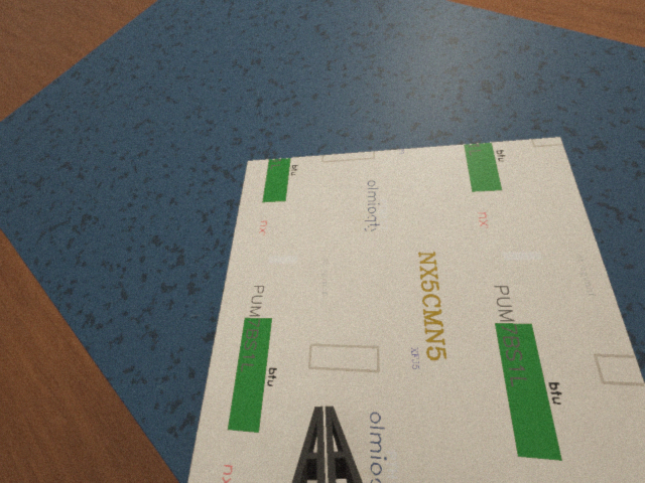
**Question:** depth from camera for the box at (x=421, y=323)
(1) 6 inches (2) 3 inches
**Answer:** 1

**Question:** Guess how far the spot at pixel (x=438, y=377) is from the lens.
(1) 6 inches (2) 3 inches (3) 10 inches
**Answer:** 1

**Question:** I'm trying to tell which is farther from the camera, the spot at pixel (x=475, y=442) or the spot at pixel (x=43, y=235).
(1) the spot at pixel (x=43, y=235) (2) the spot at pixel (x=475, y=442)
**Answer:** 1

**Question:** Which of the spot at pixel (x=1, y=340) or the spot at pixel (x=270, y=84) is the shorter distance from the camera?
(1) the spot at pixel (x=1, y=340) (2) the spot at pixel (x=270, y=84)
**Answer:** 2

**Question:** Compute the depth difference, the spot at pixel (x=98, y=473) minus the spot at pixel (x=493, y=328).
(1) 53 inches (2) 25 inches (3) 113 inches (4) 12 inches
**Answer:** 2

